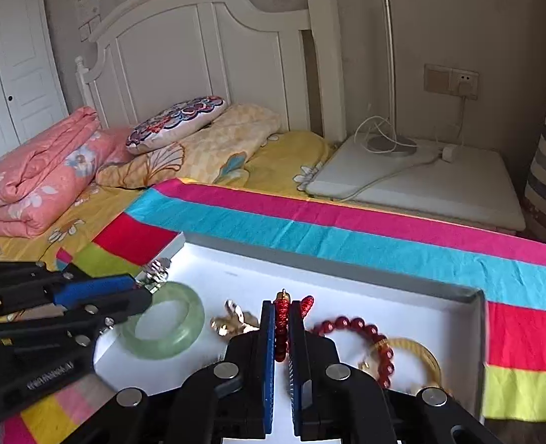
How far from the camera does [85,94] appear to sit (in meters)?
1.516

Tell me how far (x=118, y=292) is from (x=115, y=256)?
0.688 ft

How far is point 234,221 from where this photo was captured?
377 millimetres

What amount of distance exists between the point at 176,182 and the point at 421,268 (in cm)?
38.5

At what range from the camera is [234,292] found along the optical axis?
0.896 ft

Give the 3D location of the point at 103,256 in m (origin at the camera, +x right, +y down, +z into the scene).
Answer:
(-0.222, 0.043, 0.356)

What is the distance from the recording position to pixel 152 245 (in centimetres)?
36.1

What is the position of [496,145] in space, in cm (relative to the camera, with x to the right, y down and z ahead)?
(71.0, -25.4, 76.7)

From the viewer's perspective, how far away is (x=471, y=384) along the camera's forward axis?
0.484 ft

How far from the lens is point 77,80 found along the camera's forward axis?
4.839 ft

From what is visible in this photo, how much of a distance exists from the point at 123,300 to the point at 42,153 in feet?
3.385

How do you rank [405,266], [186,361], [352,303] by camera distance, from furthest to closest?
[405,266]
[352,303]
[186,361]

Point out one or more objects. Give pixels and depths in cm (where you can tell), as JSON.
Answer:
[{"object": "white nightstand", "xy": [422, 185], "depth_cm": 65.2}, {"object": "green jade bangle", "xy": [163, 326]}, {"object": "gold bangle", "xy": [420, 353]}, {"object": "folded pink quilt", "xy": [44, 175], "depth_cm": 82.7}, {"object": "red cord bracelet", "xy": [285, 313]}]

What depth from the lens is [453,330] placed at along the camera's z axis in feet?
0.651

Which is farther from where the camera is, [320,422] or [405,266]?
[405,266]

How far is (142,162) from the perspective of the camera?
90.5 centimetres

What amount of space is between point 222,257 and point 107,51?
1.566 m

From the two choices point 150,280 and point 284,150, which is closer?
point 150,280
